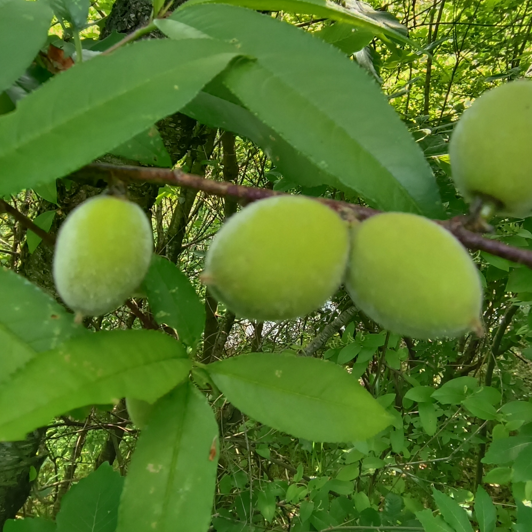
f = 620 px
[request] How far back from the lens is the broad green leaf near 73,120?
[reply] The z-distance from the camera to the broad green leaf near 73,120 is 14.6 centimeters.
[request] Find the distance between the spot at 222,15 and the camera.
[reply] From where the picture was taken, the spot at 222,15 is about 17.4 centimeters away.
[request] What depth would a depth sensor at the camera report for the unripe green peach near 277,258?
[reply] Seen from the camera, the unripe green peach near 277,258 lies at a depth of 14.2 centimeters.
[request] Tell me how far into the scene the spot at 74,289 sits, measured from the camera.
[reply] In this image, the depth of the spot at 74,289 is roughly 15.1 centimeters.
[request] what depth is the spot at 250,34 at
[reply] The image puts the spot at 250,34 at a depth of 16.7 centimeters.
